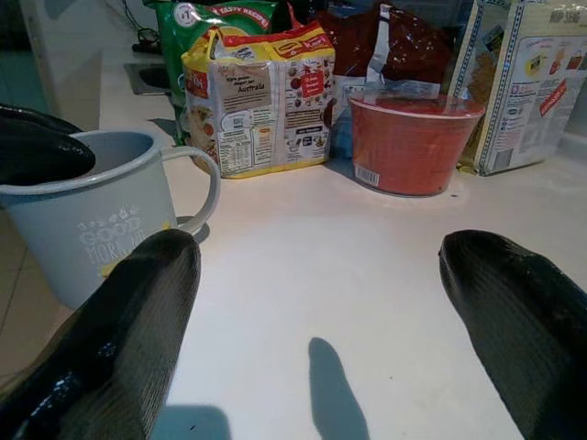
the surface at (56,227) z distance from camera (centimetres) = 17.4
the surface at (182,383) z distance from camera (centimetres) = 16.6
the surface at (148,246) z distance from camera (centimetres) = 8.6
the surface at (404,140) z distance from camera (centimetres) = 33.1
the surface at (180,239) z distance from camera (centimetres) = 9.3
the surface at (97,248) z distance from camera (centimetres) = 18.6
